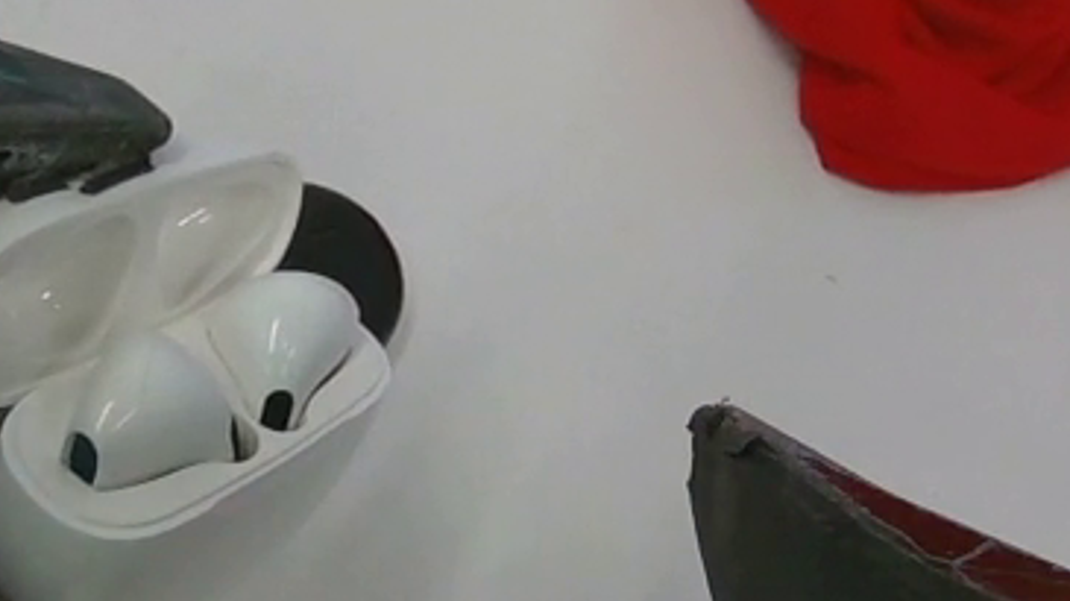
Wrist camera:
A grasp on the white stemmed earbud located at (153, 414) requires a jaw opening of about 1.4 cm.
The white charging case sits 10.6 cm from the camera.
